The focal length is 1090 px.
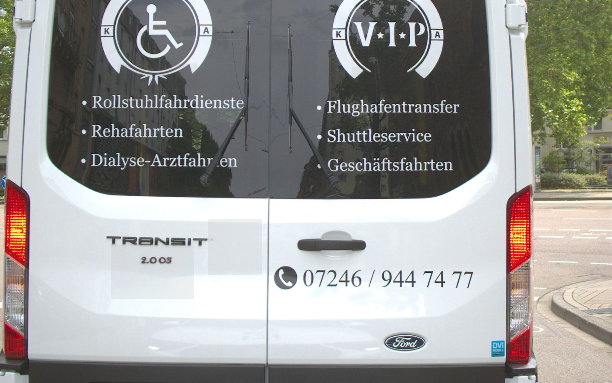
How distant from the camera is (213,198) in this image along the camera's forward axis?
12.3 feet

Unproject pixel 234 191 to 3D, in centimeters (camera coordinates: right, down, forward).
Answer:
(-24, 1, 377)

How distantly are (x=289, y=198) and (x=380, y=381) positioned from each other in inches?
27.8

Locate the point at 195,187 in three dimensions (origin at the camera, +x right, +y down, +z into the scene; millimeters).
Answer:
(-378, -2, 3814)

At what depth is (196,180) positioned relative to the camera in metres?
3.88

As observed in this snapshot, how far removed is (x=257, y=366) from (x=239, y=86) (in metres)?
0.96

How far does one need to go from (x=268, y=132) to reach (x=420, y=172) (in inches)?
21.5

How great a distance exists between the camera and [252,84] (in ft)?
12.4

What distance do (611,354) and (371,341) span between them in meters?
6.02

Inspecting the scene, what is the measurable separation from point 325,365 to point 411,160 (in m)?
0.77

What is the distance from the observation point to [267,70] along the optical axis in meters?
3.70

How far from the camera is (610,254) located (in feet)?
63.8

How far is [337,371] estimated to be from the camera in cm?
371

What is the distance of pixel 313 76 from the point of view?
148 inches

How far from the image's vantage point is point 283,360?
3.72 m

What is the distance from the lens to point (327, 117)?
12.0 ft

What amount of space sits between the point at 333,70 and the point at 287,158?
35cm

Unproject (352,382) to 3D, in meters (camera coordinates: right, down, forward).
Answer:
(0.17, 0.66, 3.74)
